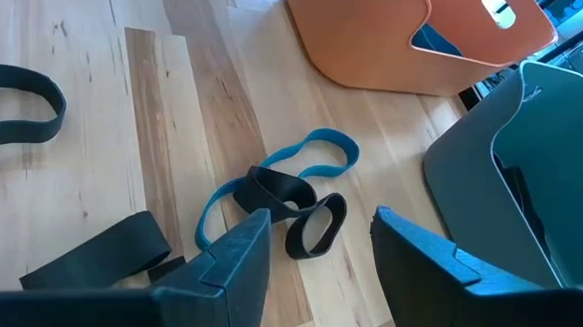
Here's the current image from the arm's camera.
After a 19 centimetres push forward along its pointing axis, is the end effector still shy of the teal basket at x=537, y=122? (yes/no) Yes.
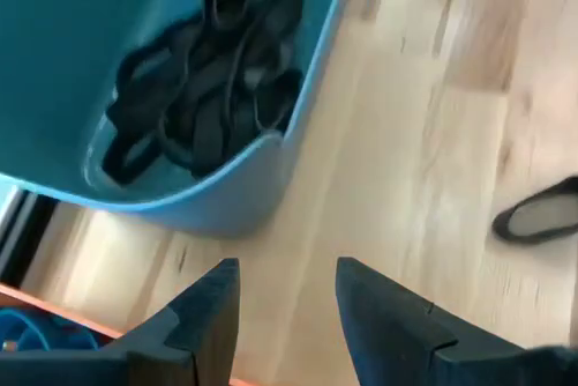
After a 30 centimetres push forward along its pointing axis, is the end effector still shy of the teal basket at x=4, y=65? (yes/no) No.
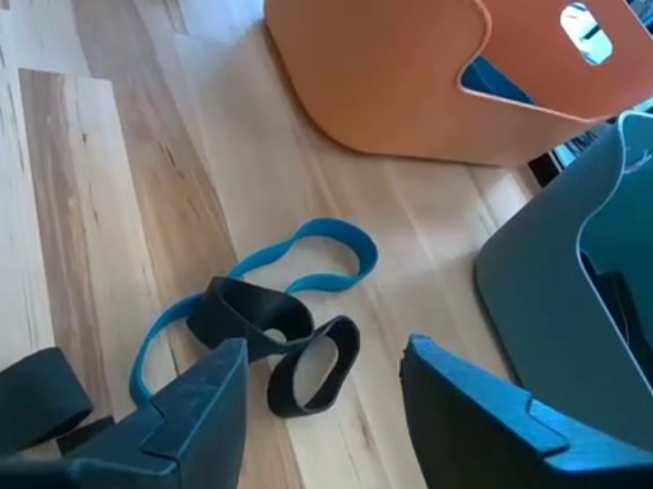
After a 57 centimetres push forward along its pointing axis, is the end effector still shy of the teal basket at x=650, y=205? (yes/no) No.
